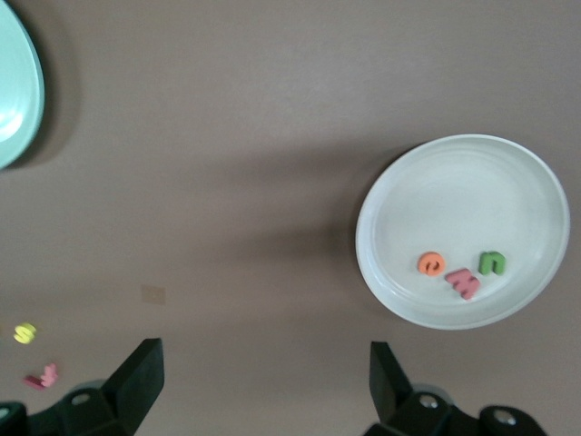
Is the beige plate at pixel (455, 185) at a distance of less than 50 cm from the tips of the gripper fingers?
[A] No
[B] Yes
=> [B] Yes
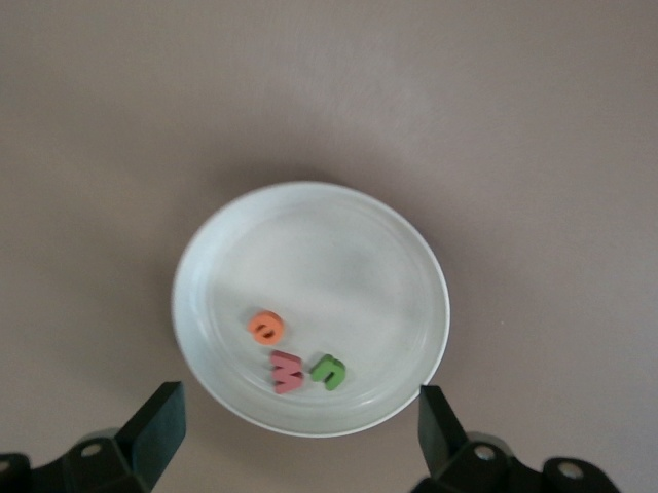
Is the beige plate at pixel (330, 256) at a distance of less than 30 cm from the tips of the gripper fingers?
[A] No
[B] Yes
=> [B] Yes
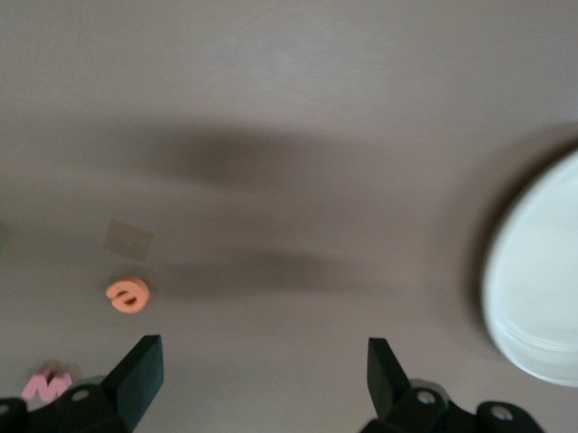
Is the beige plate at pixel (542, 297) at a distance of less than 10 cm from the tips of the gripper fingers?
[A] Yes
[B] No
=> [B] No
